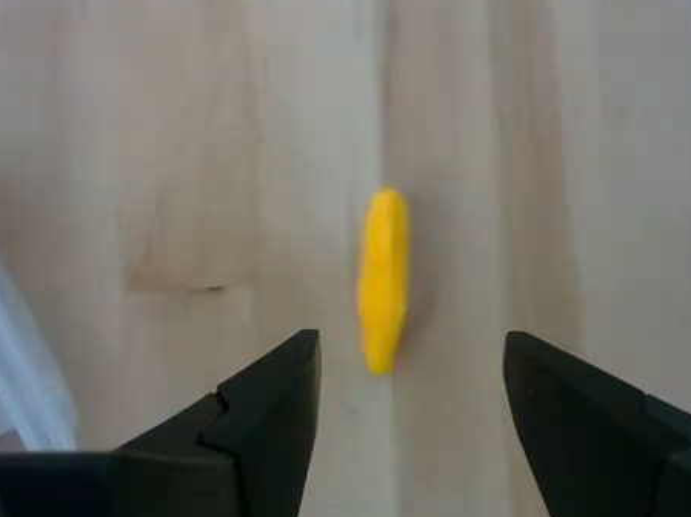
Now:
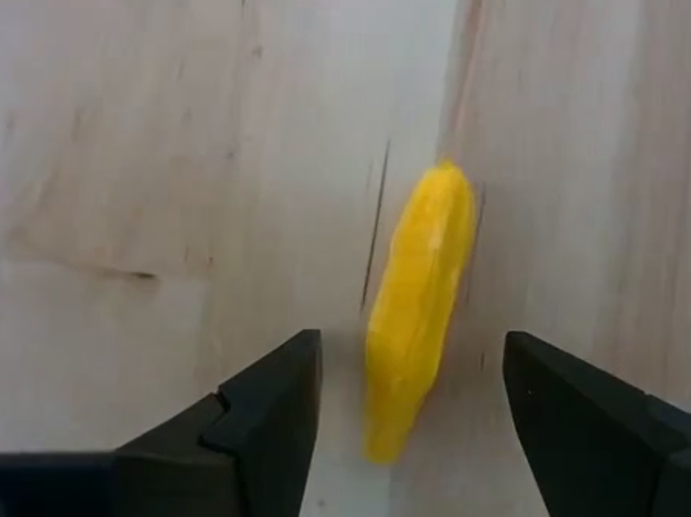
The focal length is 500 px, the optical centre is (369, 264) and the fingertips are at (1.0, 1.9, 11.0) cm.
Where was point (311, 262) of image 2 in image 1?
[313, 266]
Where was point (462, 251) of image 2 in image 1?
[404, 240]
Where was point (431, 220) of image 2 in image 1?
[383, 224]
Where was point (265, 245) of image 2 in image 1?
[284, 260]
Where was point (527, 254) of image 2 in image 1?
[447, 236]
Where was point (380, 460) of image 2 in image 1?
[380, 372]
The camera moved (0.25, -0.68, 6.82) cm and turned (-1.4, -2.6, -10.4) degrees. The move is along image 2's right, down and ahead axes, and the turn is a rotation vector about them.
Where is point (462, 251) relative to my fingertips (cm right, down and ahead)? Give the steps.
In image 1: (404, 240)
Lens distortion: small
Corrected for the turn = (404, 240) rotated by (1.4, 2.6, 10.4) degrees = (432, 236)
Parallax in x = 432 - 462 = -30 px
Pixels from centre = 432 - 369 = 63 px
Depth = (focal length * move right - pixels from centre * move ahead) / parallax = (500 * 0.25 - 63 * 6.82) / (-30) = (125 - 429.66) / (-30) = -304.66 / (-30) = 10.2 cm
Right of the camera = (x - centre x) * depth / focal length = (462 - 369) * 10.2 / 500 = 1.9 cm
Down from the camera = (y - centre y) * depth / focal length = (251 - 264) * 10.2 / 500 = -0.3 cm
From the fingertips = (right, down, depth) - fingertips = (1.9, -0.3, 10.2) - (1.0, 1.9, 11.0) = (0.9, -2.2, -0.8) cm
Between the fingers? no
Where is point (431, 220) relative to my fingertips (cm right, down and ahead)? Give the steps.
In image 1: (383, 224)
Lens distortion: small, but the parallax is too slight for a reliable depth
Depth by eye ≈ 9.9 cm
Right of the camera = (x - centre x) * depth / focal length = (431 - 369) * 9.9 / 500 = 1.2 cm
Down from the camera = (y - centre y) * depth / focal length = (220 - 264) * 9.9 / 500 = -0.9 cm
From the fingertips = (right, down, depth) - fingertips = (1.2, -0.9, 9.9) - (1.0, 1.9, 11.0) = (0.2, -2.8, -1.1) cm
Between the fingers? no
